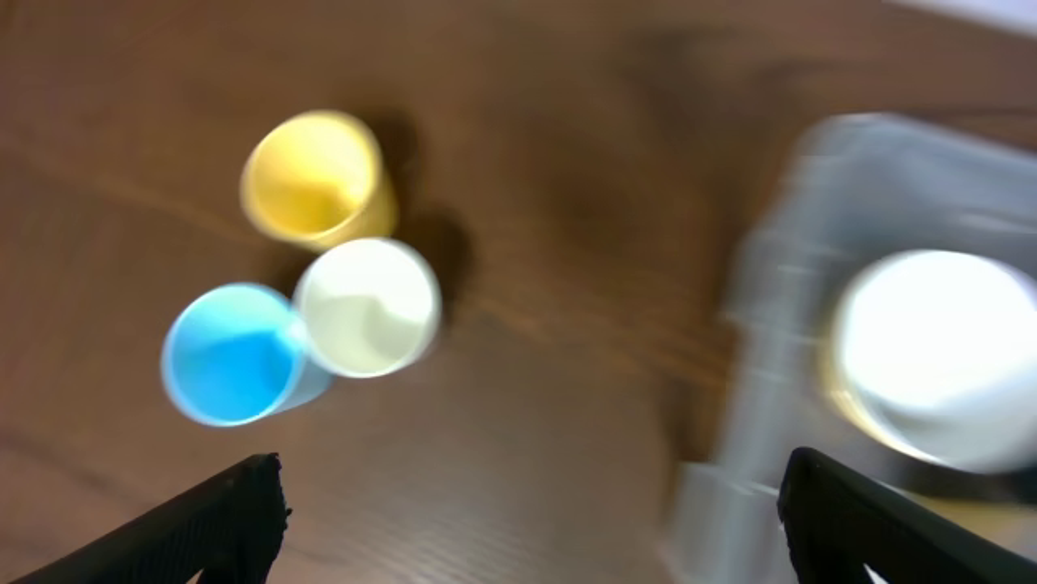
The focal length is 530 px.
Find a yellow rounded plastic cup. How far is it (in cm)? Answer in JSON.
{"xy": [318, 201], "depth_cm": 37.9}
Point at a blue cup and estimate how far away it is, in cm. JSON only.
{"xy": [243, 373], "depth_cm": 34.0}
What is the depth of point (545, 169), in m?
0.405
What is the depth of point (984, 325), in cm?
30.7
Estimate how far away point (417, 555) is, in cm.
34.9
